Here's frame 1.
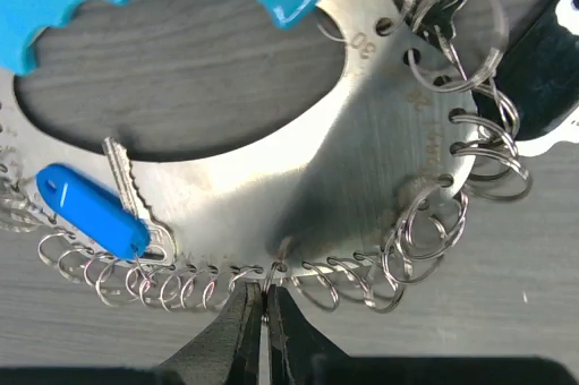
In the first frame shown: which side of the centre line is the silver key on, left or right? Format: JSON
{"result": "left"}
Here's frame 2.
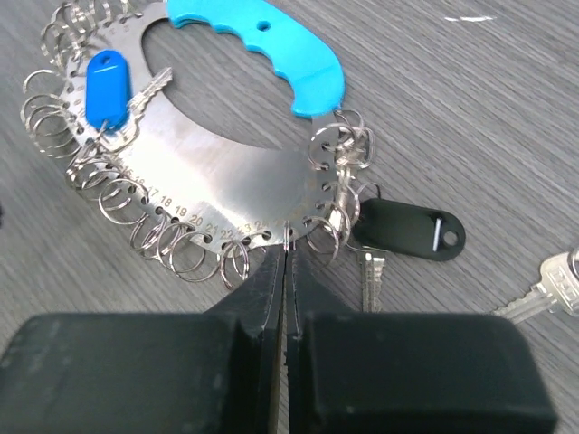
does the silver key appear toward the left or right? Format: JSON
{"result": "right"}
